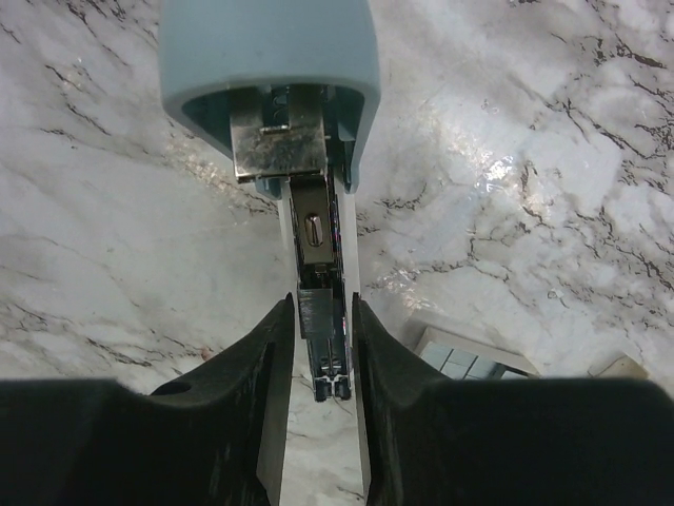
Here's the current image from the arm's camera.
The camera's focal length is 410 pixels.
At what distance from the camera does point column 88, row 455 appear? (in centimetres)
3.4 cm
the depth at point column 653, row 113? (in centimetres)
15.9 cm
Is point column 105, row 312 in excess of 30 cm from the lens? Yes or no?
no
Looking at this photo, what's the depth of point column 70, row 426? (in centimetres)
3.2 cm
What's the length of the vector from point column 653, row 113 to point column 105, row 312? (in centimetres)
24.2 cm
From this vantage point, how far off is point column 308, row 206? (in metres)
0.125 m
